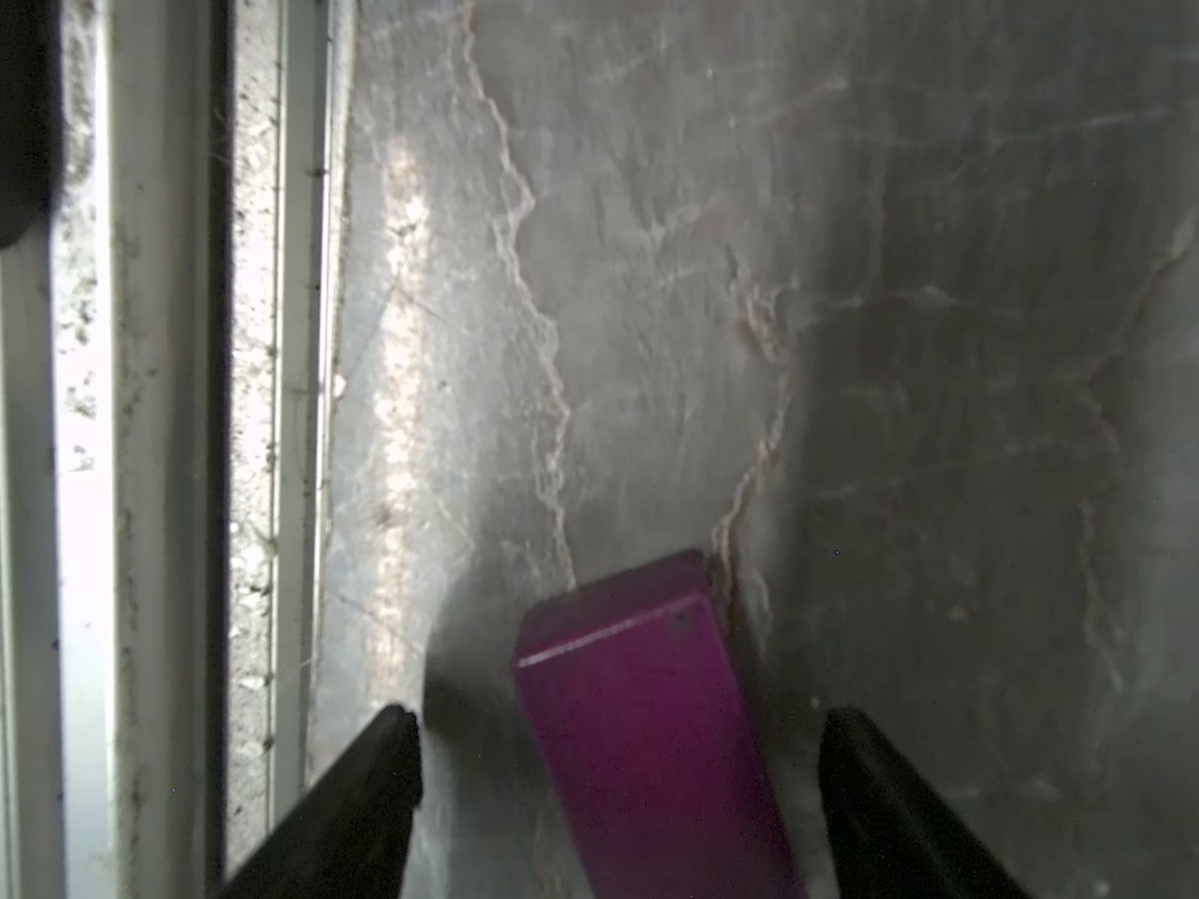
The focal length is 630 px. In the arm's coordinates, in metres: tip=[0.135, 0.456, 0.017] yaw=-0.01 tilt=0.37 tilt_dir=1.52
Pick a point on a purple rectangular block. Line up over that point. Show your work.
Purple rectangular block: at (655, 745)
Spot straight below the gripper: (639, 734)
Error right in the picture ≈ 0.002 m
Error up in the picture ≈ 0.004 m
Picture right, in the arm's axes = (cos(yaw), sin(yaw)) = (cos(-0.01), sin(-0.01)) = (1.000, -0.010)
Picture up, in the arm's axes = (-sin(yaw), cos(yaw)) = (0.010, 1.000)
Move = error right × picture right + error up × picture up = 0.002 × (1.000, -0.010) + 0.004 × (0.010, 1.000) = (0.002, 0.004) m
Goal = tip + move = (0.135, 0.456) + (0.002, 0.004) = (0.137, 0.460) m
Distance to move = √(0.002² + 0.004²) = 0.004 m
Lined up to begin with (within 0.02 m)? 0.004 < 0.02, so yes
